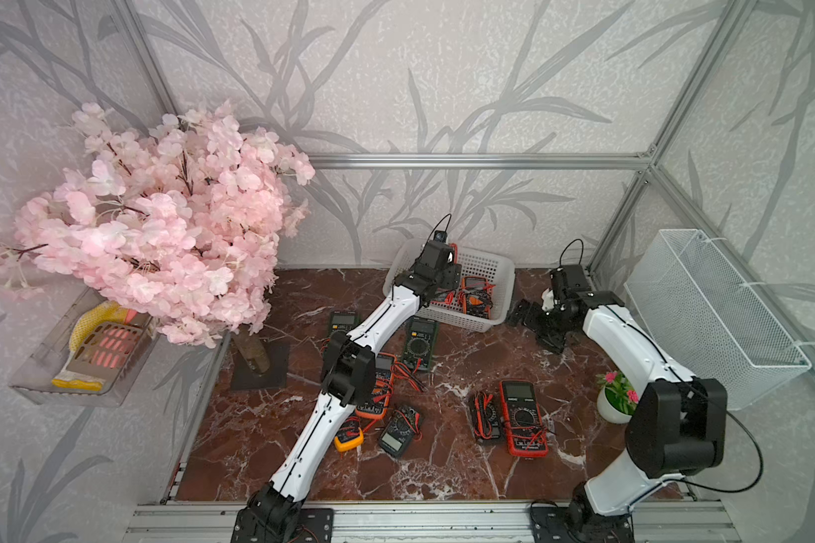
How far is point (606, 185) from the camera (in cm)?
104.8
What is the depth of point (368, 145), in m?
0.95
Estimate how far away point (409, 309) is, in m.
0.77
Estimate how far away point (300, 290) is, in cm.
117.7
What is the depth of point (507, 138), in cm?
94.4
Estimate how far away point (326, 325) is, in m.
1.07
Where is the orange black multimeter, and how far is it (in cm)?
(475, 298), 107.8 cm
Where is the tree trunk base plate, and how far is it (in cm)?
(275, 377), 96.5 cm
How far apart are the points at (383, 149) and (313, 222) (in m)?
0.32
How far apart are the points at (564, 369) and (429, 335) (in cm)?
37.7
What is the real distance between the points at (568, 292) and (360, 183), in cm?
63.4
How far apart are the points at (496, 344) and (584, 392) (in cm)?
25.4
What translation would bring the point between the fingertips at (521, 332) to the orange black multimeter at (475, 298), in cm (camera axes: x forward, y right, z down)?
17.2, -7.9, -8.6
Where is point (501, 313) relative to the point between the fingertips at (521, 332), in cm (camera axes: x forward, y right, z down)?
8.2, -2.6, -4.4
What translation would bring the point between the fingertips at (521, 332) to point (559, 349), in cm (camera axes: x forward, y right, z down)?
-7.5, 6.2, 3.2
